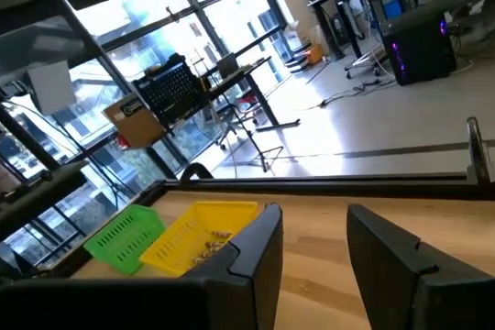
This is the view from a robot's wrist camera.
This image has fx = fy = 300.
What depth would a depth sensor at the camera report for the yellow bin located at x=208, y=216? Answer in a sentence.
That's 45.1 centimetres.
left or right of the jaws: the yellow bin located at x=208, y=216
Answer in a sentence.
I'd say left.
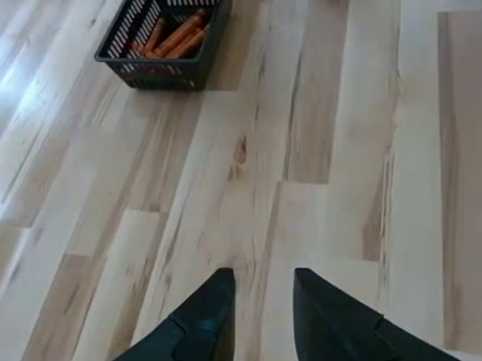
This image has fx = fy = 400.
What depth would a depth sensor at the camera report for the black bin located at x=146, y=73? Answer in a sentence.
That's 40.0 centimetres.
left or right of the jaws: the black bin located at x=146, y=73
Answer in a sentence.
I'd say left.
